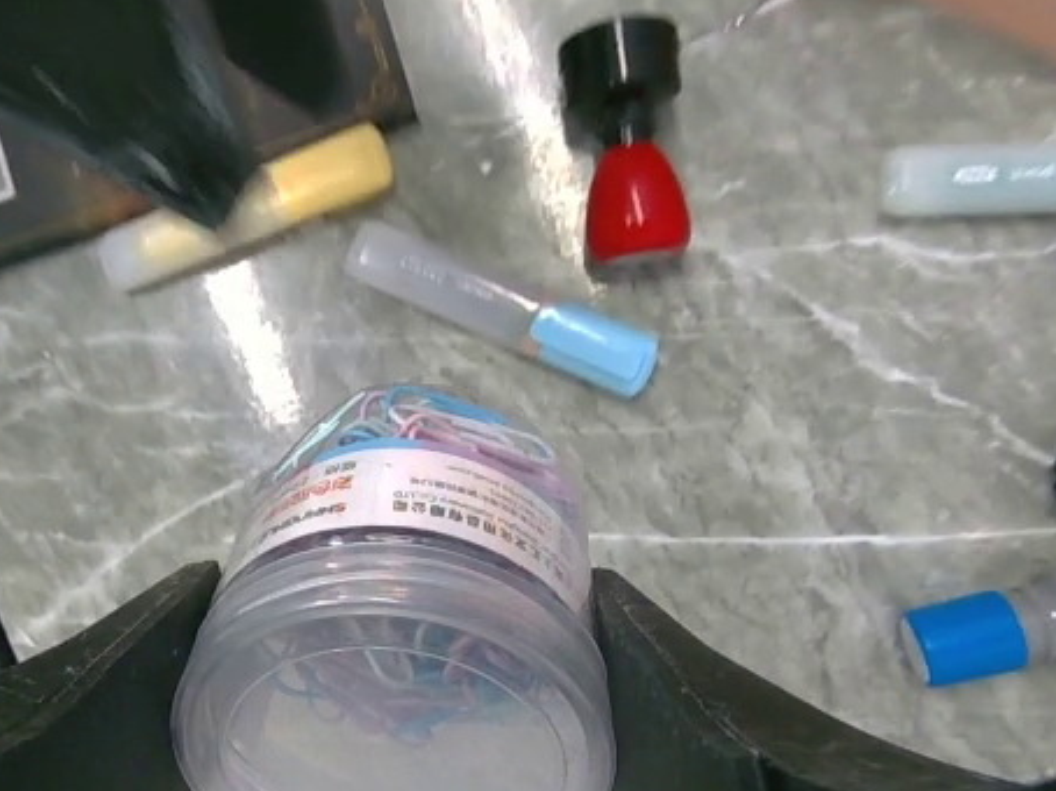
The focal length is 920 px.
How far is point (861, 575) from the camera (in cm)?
32.8
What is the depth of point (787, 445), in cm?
33.0
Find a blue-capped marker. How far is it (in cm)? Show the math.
Pixel: (568, 338)
Edges: (353, 248), (652, 371)
Size in the image = sqrt((652 - 353)^2 + (371 - 248)^2) = 323 px
True size ≈ 11.8 cm
Depth = focal length * true size / size in the image = 920 * 11.8 / 323 = 33.6 cm
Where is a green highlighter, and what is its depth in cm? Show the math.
Pixel: (1054, 177)
Edges: (1017, 144), (1020, 214)
Size in the image = sqrt((1020 - 1017)^2 + (214 - 144)^2) = 70 px
True size ≈ 2.3 cm
Depth = focal length * true size / size in the image = 920 * 2.3 / 70 = 30.2 cm
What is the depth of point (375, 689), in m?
0.111
